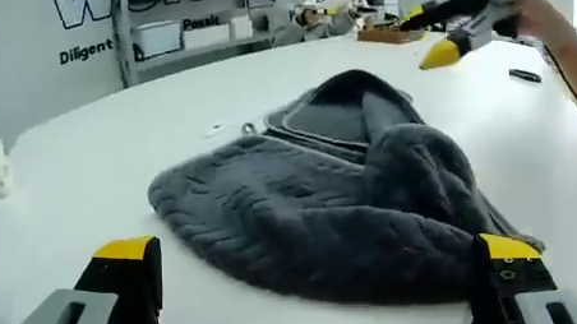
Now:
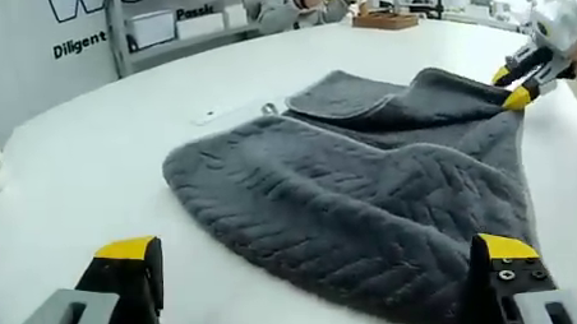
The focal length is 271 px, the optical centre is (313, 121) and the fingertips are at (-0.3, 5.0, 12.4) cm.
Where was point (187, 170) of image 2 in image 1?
[174, 196]
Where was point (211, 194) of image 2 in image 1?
[199, 219]
